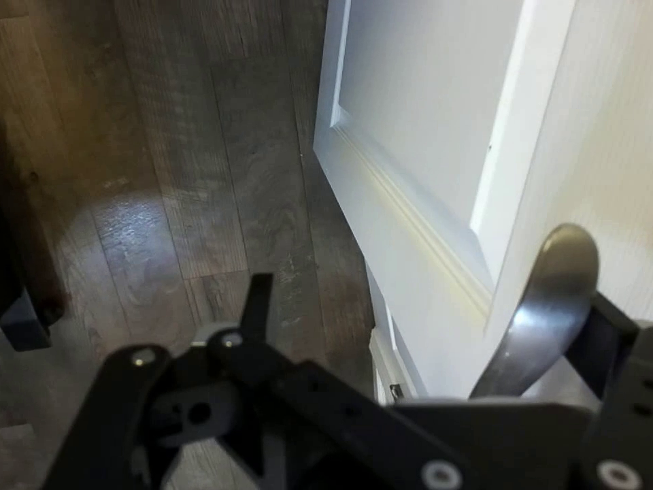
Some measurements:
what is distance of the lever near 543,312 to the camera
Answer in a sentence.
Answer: From where the picture was taken, the lever near 543,312 is about 0.137 m away.
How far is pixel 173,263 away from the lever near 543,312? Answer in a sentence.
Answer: The straight-line distance between pixel 173,263 and the lever near 543,312 is 1.087 m.
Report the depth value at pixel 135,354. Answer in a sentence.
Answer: The estimated depth of pixel 135,354 from the camera is 0.105 m.
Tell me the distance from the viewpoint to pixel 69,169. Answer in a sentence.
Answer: The depth at pixel 69,169 is 1.037 m.
